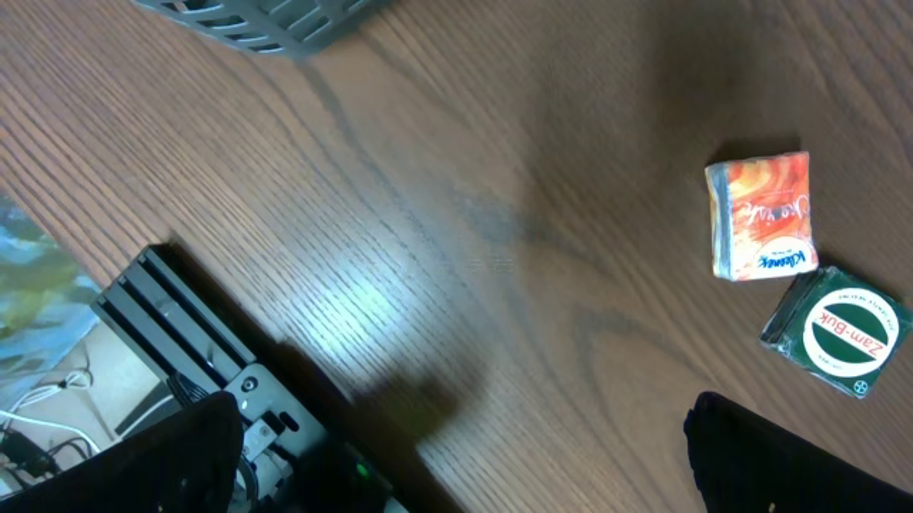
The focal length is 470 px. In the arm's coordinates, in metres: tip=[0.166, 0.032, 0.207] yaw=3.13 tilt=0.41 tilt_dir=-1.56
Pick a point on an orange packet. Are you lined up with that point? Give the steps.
Orange packet: pixel (759, 185)
Spot straight below the gripper: (462, 291)
Error right in the image ≈ 0.175 m
Error up in the image ≈ 0.068 m
Image right, in the arm's axes = (cos(yaw), sin(yaw)) = (cos(3.13), sin(3.13)) = (-1.000, 0.012)
Image up, in the arm's axes = (-sin(yaw), cos(yaw)) = (-0.012, -1.000)
Move = error right * image right + error up * image up = 0.175 * (-1.000, 0.012) + 0.068 * (-0.012, -1.000) = (-0.176, -0.066) m
Target = tip + move = (0.166, 0.032) + (-0.176, -0.066) = (-0.010, -0.034) m
Length of the move = sqrt((-0.176)^2 + (-0.066)^2) = 0.188 m
Lined up (within 0.02 m)? 0.188 >= 0.02, so no
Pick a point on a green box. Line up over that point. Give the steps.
Green box: pixel (838, 327)
Spot straight below the gripper: (462, 291)
Error right in the image ≈ 0.232 m
Error up in the image ≈ -0.017 m
Image right, in the arm's axes = (cos(yaw), sin(yaw)) = (cos(3.13), sin(3.13)) = (-1.000, 0.012)
Image up, in the arm's axes = (-sin(yaw), cos(yaw)) = (-0.012, -1.000)
Move = error right * image right + error up * image up = 0.232 * (-1.000, 0.012) + (-0.017) * (-0.012, -1.000) = (-0.232, 0.020) m
Target = tip + move = (0.166, 0.032) + (-0.232, 0.020) = (-0.066, 0.052) m
Length of the move = sqrt((-0.232)^2 + 0.020^2) = 0.233 m
Lined up before moving (within 0.02 m)? 0.233 >= 0.02, so no
